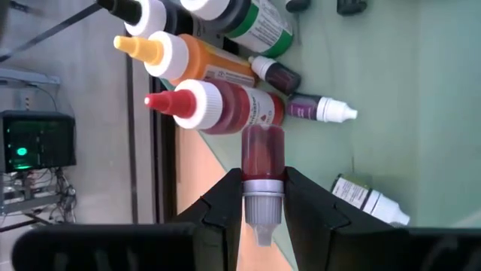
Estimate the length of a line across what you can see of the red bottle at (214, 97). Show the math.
Real size ≈ 3.2 cm
Opposite edges: (214, 79), (214, 133)
Apparent size = 133 - 79 = 54 px
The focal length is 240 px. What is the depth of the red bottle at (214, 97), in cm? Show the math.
Distance from the camera = focal length * real size / apparent size = 240 * 3.2 / 54 = 14.2 cm
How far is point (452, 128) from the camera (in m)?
0.145
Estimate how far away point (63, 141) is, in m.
2.065
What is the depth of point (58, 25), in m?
2.241
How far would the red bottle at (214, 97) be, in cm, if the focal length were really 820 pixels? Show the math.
Distance from the camera = focal length * real size / apparent size = 820 * 3.2 / 54 = 48.6 cm
